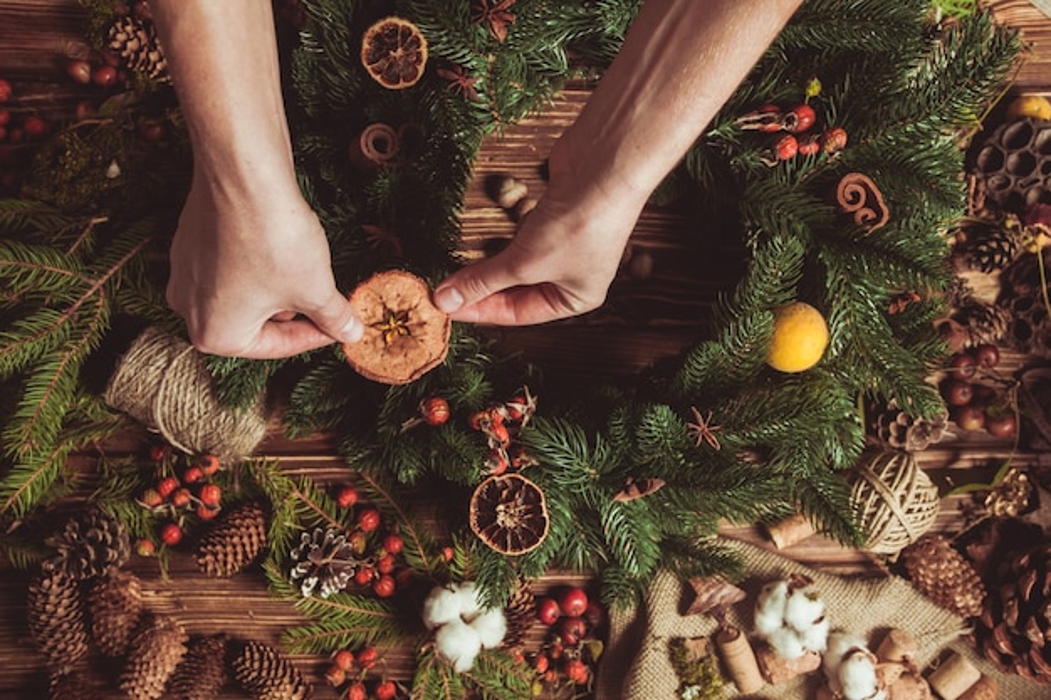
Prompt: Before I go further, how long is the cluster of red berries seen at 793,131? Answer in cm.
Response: 6.2 cm

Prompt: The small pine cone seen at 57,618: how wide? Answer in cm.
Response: 3.3 cm

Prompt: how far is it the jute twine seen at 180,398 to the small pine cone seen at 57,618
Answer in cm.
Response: 15.9 cm

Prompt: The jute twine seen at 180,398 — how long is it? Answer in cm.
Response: 9.4 cm

